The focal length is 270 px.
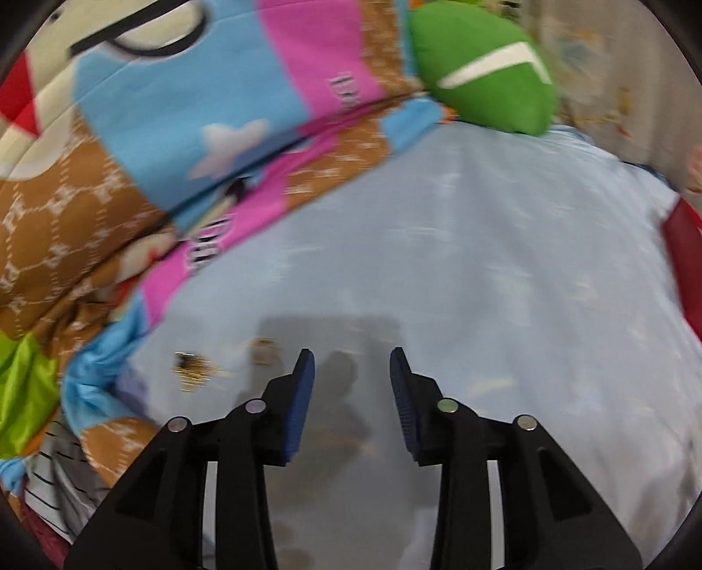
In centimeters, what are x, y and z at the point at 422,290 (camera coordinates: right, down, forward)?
(5.0, 0.4, 18.2)

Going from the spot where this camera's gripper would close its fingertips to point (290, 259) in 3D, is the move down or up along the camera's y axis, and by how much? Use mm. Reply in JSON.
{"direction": "up", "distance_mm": 54}

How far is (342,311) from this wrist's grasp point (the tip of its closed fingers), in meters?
0.05

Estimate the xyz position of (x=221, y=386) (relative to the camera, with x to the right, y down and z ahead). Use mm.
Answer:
(-81, 63, 146)

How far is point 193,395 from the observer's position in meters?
0.14

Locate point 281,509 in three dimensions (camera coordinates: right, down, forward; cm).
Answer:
(-3.7, 12.1, 10.4)

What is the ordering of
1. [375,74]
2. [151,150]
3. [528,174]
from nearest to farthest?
1. [151,150]
2. [375,74]
3. [528,174]

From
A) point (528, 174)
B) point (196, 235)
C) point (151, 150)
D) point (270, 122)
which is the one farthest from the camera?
point (528, 174)

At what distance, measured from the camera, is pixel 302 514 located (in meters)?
0.10

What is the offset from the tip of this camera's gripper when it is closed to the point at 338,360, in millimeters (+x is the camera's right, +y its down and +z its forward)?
(-7, 10, 26)

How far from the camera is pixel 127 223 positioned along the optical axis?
0.14m

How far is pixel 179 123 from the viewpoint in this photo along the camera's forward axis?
12.5 cm

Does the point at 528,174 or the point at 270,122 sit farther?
the point at 528,174

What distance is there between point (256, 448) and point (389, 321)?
122mm

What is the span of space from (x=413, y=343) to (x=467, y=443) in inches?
4.03

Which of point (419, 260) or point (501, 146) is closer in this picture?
point (419, 260)

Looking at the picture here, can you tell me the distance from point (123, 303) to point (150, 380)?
0.07m

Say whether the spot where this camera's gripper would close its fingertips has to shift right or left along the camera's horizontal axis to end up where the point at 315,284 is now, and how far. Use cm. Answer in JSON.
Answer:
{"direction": "left", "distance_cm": 2.5}

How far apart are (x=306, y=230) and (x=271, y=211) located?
35 millimetres

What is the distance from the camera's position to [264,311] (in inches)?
7.00

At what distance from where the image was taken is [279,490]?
0.11 meters

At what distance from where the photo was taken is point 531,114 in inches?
13.37

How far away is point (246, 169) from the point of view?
0.724 feet

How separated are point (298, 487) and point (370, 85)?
13.99 inches

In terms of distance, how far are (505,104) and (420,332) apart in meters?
0.42

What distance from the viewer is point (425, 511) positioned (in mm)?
101

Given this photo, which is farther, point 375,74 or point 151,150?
point 375,74
